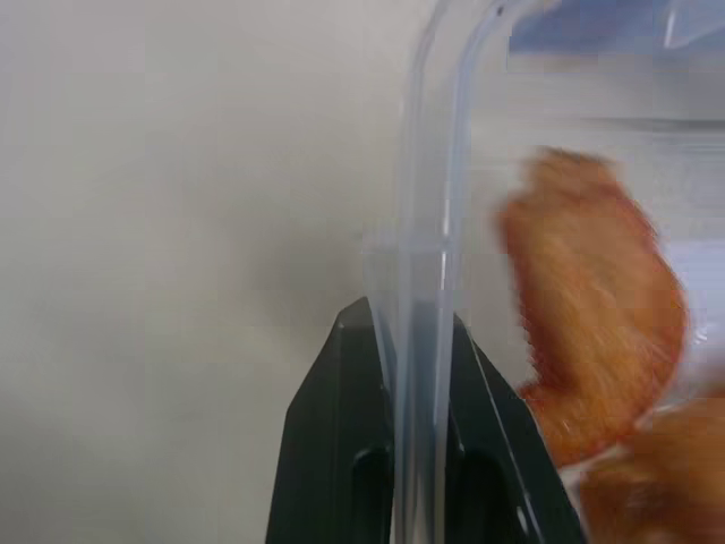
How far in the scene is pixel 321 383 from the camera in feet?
0.218

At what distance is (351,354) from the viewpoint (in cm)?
6.9

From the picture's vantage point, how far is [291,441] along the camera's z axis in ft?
0.199

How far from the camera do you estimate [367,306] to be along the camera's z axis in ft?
0.259

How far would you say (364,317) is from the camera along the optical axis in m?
0.076

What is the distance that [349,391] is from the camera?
0.064 meters

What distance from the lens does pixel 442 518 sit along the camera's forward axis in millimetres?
65

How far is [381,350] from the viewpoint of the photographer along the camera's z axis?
0.229 ft
